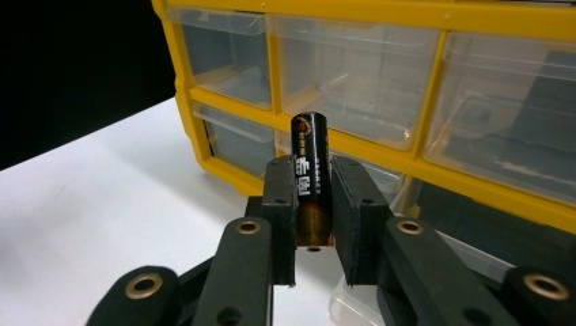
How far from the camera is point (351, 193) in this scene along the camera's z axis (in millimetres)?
75

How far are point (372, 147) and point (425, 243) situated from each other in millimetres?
157

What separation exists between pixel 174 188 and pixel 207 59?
17.2cm

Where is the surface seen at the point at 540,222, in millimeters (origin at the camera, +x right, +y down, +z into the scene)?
(143, 34, 166)

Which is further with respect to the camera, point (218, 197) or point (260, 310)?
point (218, 197)

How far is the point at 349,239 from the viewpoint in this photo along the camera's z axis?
75mm

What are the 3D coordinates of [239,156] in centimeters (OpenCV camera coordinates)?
(-5.5, -0.7, 34.2)

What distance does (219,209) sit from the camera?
0.338m

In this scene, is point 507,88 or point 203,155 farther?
point 203,155

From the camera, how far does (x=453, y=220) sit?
0.254 metres

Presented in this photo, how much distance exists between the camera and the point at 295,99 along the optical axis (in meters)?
0.243

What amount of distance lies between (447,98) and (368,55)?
0.177 feet

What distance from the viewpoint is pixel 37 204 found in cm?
36.5

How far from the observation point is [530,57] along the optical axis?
0.131 m

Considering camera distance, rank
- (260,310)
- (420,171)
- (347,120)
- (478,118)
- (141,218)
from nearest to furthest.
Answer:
(260,310)
(478,118)
(420,171)
(347,120)
(141,218)

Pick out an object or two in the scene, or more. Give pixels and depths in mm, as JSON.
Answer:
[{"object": "black battery", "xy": [310, 178], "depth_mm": 90}]

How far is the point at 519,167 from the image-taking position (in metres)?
0.164

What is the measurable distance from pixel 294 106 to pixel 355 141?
0.061 meters
